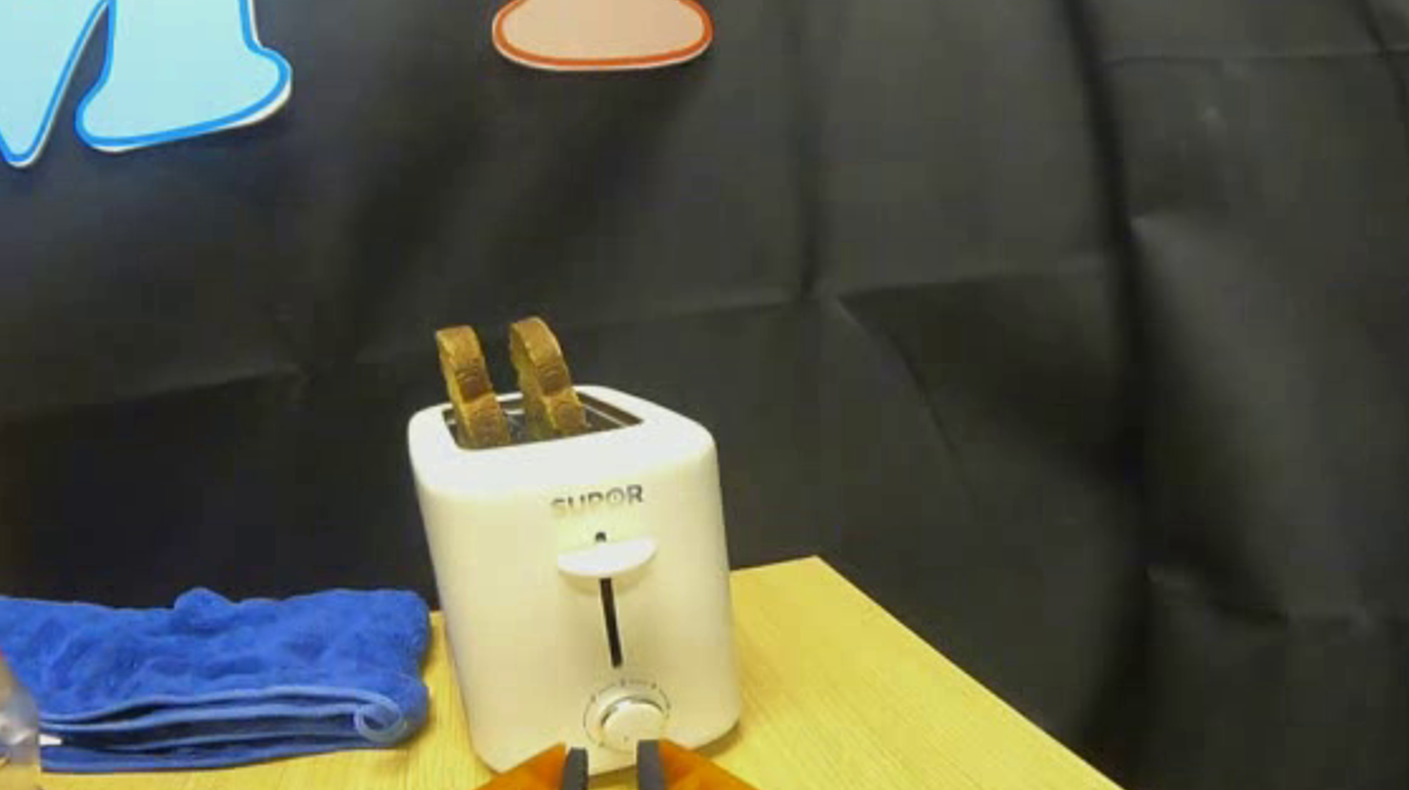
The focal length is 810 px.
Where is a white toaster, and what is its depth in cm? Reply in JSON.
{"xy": [582, 569], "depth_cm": 30.2}
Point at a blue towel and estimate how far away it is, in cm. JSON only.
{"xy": [210, 682], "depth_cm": 37.7}
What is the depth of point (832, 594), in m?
0.51
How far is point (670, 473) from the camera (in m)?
0.31
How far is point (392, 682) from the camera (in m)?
0.38
